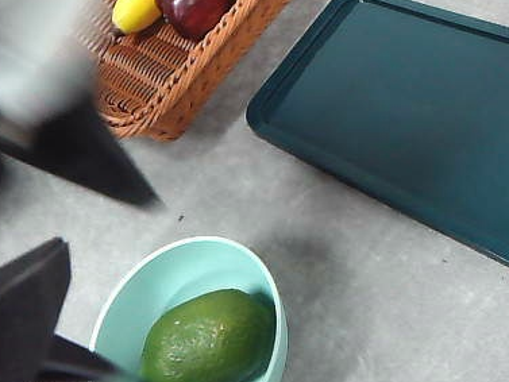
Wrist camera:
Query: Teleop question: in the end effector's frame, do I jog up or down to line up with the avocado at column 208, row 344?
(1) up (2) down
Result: 2
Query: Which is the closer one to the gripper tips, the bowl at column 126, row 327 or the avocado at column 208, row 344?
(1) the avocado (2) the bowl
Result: 1
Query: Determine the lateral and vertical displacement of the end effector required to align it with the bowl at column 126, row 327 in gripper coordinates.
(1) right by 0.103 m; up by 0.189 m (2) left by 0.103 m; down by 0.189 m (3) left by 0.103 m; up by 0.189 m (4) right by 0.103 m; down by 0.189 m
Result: 2
